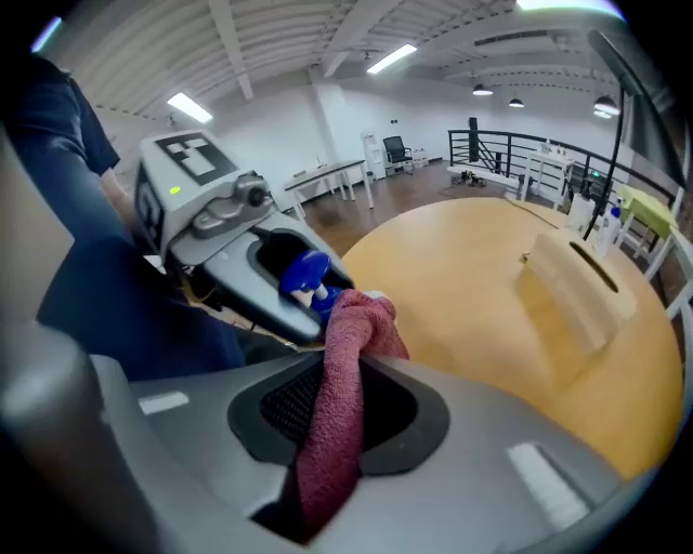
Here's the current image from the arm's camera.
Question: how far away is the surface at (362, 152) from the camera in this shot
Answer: 330.4 cm

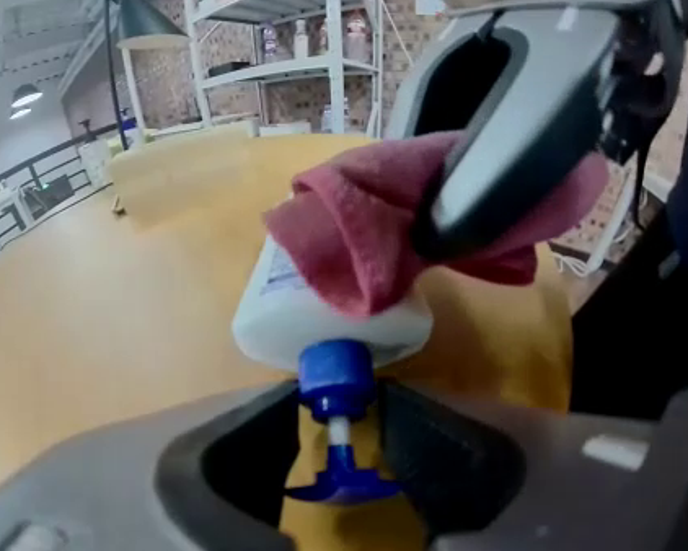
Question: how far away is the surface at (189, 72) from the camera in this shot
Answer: 165.4 cm

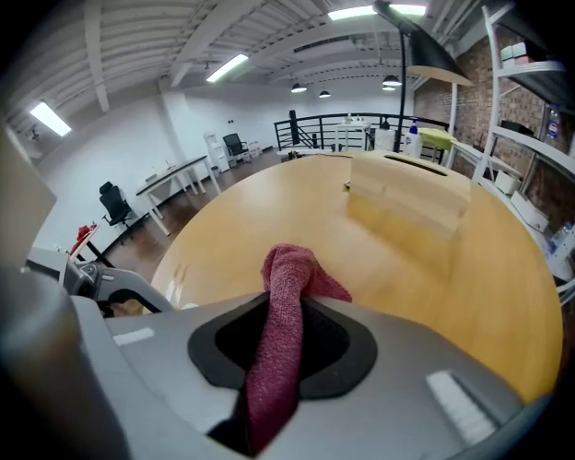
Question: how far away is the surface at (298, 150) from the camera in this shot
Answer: 326.1 cm

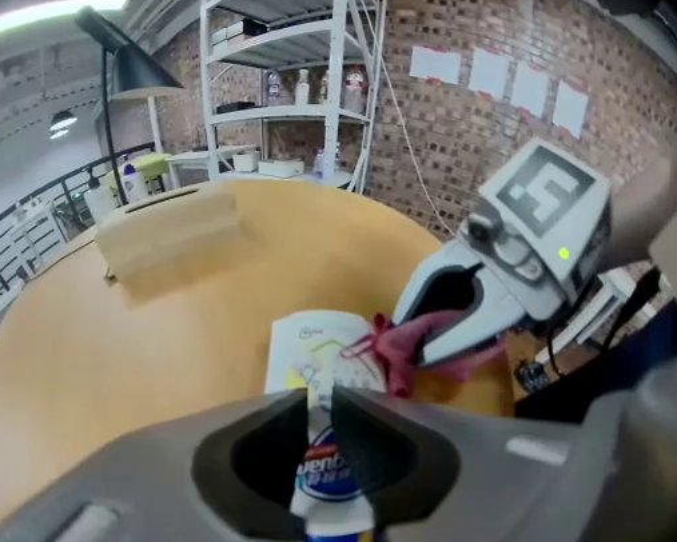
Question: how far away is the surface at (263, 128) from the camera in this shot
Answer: 150.3 cm

